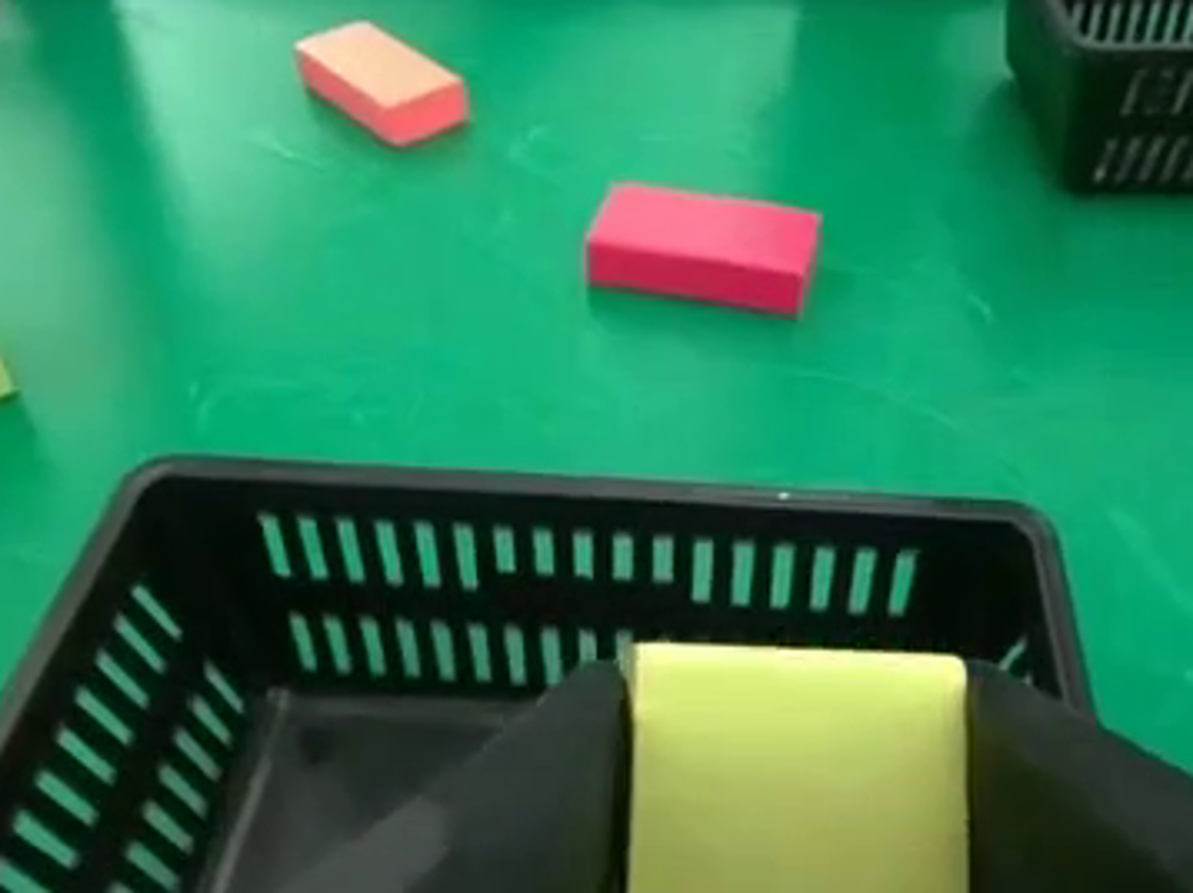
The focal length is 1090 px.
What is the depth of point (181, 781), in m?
0.185
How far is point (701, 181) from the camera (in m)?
0.337
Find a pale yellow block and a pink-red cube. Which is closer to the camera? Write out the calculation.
Pale yellow block: pixel (798, 744), depth ≈ 9.4 cm
Pink-red cube: pixel (681, 244), depth ≈ 29.1 cm
Comparison: 9.4 < 29.1
Answer: pale yellow block
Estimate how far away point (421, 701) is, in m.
0.208
